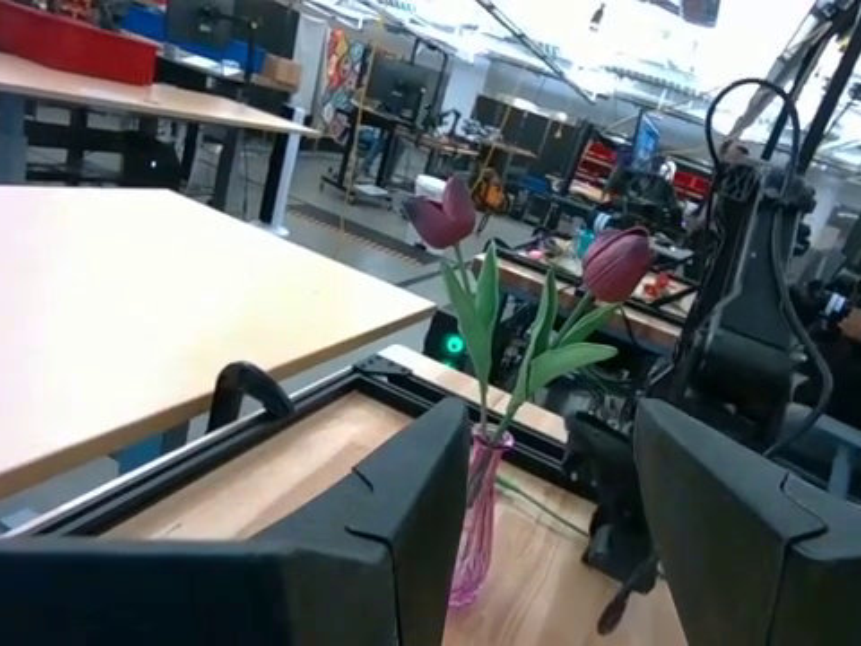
<question>When the wrist drifts right in the image from above the pink vase seen at <472, 564>, is it going toward or away from the maroon tulip seen at <619, 253>?</question>
<answer>toward</answer>
<question>Exchanging the maroon tulip seen at <619, 253> with the pink vase seen at <472, 564>, does the maroon tulip seen at <619, 253> travel toward the image's left or right side?</question>
<answer>left</answer>
<question>If you convert top-origin pixel y to y-up coordinates using y' = height - y, which has the larger y', the pink vase seen at <472, 564> or the maroon tulip seen at <619, 253>?</question>
<answer>the maroon tulip</answer>
